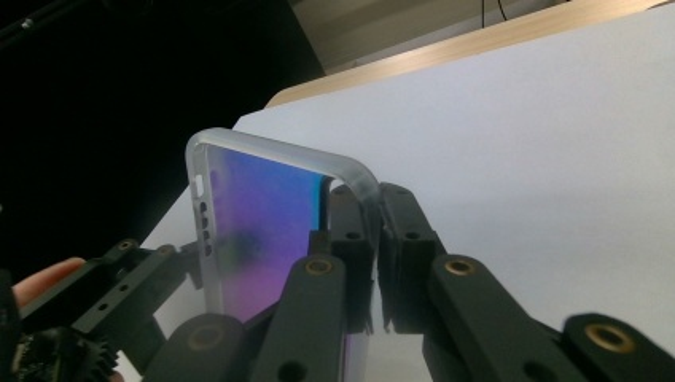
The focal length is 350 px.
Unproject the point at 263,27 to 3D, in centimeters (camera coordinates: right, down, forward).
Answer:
(-26.8, -60.3, 126.8)

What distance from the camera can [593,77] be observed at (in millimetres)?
263

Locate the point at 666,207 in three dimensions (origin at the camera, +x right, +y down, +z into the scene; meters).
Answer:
(0.173, 0.009, 0.180)

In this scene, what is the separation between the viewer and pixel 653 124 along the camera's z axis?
8.43 inches

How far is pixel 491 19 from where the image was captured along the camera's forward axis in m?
1.324

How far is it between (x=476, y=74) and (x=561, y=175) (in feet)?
0.518

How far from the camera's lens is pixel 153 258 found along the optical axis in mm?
157

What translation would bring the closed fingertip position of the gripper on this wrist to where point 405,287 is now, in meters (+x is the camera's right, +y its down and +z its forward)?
(0.007, 0.013, -0.034)

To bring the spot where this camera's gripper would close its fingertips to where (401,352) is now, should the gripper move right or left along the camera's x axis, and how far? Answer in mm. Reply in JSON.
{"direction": "right", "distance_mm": 29}

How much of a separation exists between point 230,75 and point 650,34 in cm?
141.1

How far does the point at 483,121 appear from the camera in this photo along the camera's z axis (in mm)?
291

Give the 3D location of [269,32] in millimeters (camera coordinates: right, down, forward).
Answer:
(-246, -588, 1275)

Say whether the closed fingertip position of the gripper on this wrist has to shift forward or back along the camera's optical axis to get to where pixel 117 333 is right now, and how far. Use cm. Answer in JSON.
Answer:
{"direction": "forward", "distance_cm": 2.0}

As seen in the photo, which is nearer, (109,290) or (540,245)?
(109,290)

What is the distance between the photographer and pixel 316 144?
0.401 metres

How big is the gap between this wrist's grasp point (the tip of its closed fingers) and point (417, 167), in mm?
193

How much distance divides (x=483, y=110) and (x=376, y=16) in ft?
4.366

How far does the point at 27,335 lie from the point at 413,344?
0.578 ft

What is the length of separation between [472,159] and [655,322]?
14.7 cm

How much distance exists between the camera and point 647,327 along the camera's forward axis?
153 mm

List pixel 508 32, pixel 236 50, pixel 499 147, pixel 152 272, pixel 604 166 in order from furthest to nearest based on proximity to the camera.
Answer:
pixel 236 50
pixel 508 32
pixel 499 147
pixel 604 166
pixel 152 272

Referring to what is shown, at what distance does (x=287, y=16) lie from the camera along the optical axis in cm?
122.0

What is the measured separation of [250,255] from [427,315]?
0.079 meters

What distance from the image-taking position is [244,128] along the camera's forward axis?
21.41 inches

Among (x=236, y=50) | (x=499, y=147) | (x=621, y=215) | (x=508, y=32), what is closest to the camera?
(x=621, y=215)

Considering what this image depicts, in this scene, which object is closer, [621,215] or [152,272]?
[152,272]

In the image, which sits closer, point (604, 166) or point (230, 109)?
point (604, 166)
